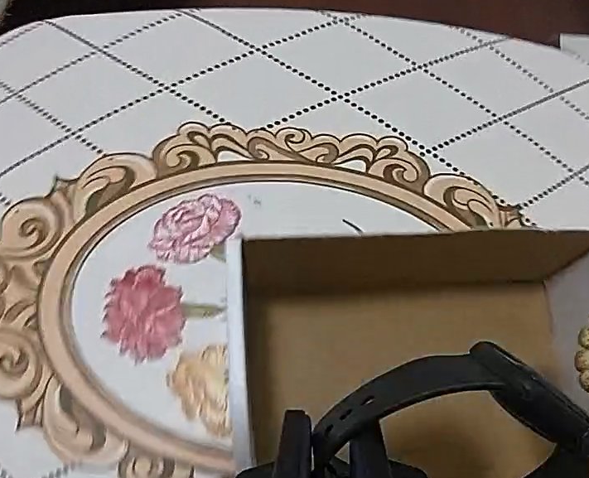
The spot at (66, 263) is how far from the camera? [cm] Reply in plain English.
The depth of the spot at (66, 263) is 25.3 cm.

Compute the depth of the spot at (510, 180) in camera coordinates. [cm] Reply in plain English.
The camera is separated from the spot at (510, 180) by 29.3 cm.

How far is the spot at (284, 180) from the spot at (250, 263)? [cm] Reply in plain English.
Between the spot at (284, 180) and the spot at (250, 263), the distance is 8.3 cm.

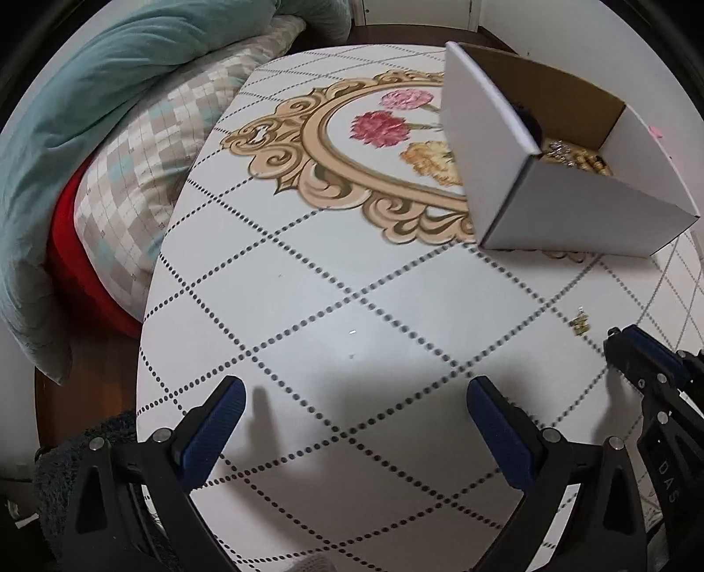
The spot at (388, 452) is how far from the camera? [cm] Reply in plain English.
The depth of the spot at (388, 452) is 11.0 cm.

Compute the depth of the spot at (419, 504) in camera coordinates. [cm] Reply in plain English.
The camera is separated from the spot at (419, 504) by 10.0 cm.

How far is the spot at (424, 342) from the spot at (130, 299)? [cm] Reply in plain English.
Between the spot at (424, 342) and the spot at (130, 299), the distance is 27.2 cm.

